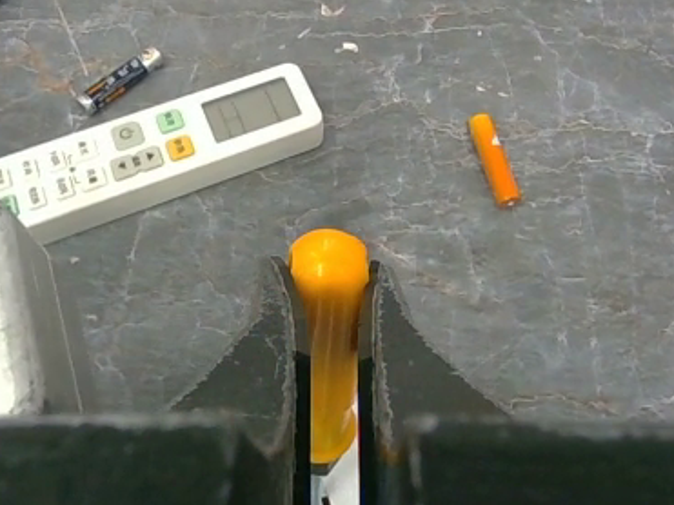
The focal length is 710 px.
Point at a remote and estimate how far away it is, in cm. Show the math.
Position in the image: (86, 178)
Opposite edges: (132, 115), (160, 202)
Apparent span = sqrt((160 - 132)**2 + (202 - 115)**2) = 91 px
True span ~ 3.7 cm
Distance = focal length * true span / apparent span = 710 * 3.7 / 91 = 28.9 cm
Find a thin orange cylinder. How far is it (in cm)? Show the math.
Position in the image: (498, 169)
Opposite edges: (477, 114), (511, 206)
Apparent span = sqrt((511 - 477)**2 + (206 - 114)**2) = 98 px
True span ~ 4.3 cm
Distance = focal length * true span / apparent span = 710 * 4.3 / 98 = 31.2 cm
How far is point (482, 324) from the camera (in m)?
0.275
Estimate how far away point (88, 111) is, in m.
0.314
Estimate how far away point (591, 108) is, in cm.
32.3
